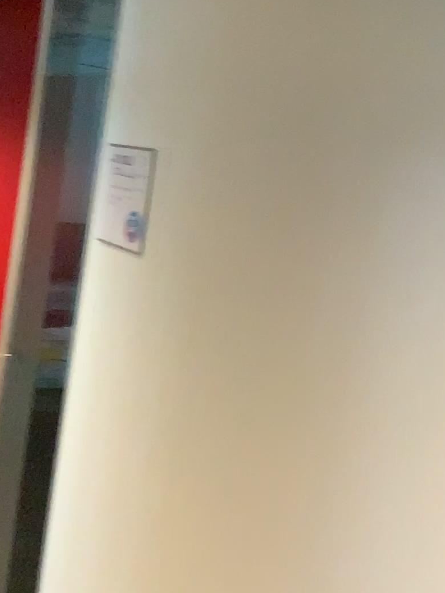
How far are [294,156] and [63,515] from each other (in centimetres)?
104

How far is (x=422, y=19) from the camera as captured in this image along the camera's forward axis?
112cm

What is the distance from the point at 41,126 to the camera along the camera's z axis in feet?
7.91

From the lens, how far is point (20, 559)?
2.47 m

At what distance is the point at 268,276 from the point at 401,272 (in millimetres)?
267

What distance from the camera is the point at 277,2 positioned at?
1.39 m

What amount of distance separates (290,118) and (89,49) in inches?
43.8

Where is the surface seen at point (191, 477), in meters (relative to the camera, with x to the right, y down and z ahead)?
(-0.05, 0.30, 1.54)

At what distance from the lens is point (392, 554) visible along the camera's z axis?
1149mm

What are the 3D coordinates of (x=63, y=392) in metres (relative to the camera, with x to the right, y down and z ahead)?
(-0.35, 0.21, 2.03)

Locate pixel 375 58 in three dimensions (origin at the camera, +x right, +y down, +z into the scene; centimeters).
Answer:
(20, -32, 119)

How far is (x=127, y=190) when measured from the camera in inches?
71.2

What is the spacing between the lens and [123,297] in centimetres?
180

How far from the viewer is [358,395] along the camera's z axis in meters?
1.20

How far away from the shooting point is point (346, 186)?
1.24 metres
